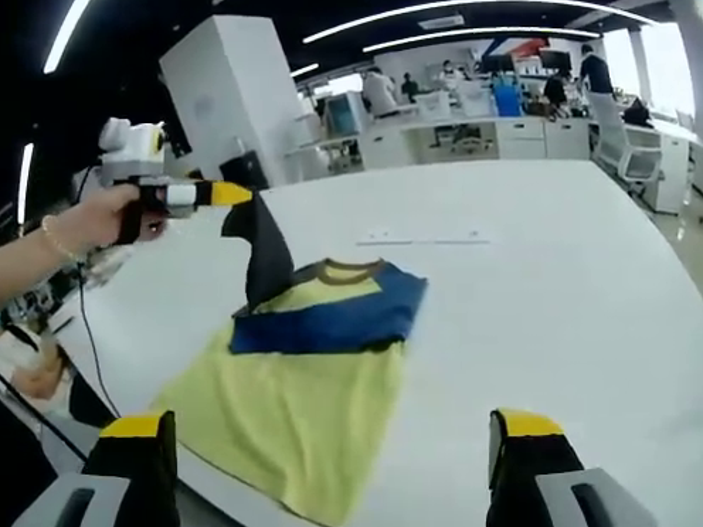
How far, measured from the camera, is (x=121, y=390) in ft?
1.42

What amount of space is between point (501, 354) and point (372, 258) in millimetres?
337

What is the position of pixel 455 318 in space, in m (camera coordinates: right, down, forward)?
(0.149, 0.076, 0.407)

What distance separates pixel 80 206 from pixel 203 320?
15.50 inches

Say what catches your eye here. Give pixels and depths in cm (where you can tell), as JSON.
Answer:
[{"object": "white table", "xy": [564, 296], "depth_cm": 36.7}, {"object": "white pillar", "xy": [224, 98], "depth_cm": 256.8}, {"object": "yellow shirt", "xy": [295, 403], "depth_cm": 34.4}, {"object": "blue chest band", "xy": [338, 318]}, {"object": "faint thin line marking", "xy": [423, 240], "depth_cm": 61.9}]

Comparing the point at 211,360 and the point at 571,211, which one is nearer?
the point at 211,360

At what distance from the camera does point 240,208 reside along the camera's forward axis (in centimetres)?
33.4

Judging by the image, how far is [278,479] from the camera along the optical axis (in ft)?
0.83

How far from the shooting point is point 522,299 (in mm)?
395

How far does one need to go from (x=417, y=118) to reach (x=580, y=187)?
2.08 meters

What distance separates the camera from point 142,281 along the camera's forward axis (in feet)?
2.97

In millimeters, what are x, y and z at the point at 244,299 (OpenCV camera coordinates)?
(-225, 75, 601)

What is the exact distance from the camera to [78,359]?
1.871 ft

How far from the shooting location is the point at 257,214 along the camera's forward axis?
1.103ft

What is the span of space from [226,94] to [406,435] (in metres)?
3.25

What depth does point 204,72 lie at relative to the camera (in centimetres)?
244.0

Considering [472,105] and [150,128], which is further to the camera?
[472,105]

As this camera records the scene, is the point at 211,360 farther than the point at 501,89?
No
